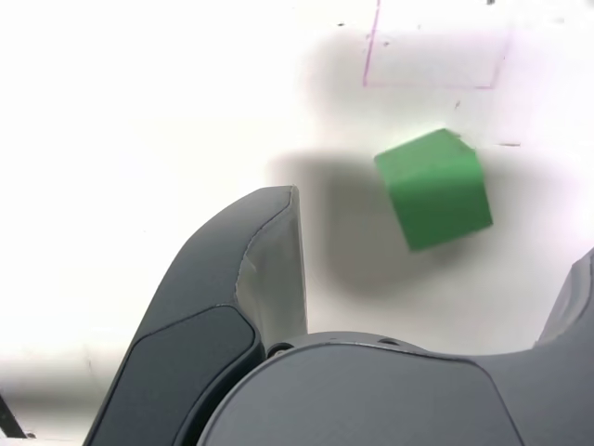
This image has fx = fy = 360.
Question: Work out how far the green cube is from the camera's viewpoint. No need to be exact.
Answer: 16 cm or so.

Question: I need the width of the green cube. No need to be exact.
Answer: I'd say 4 cm.

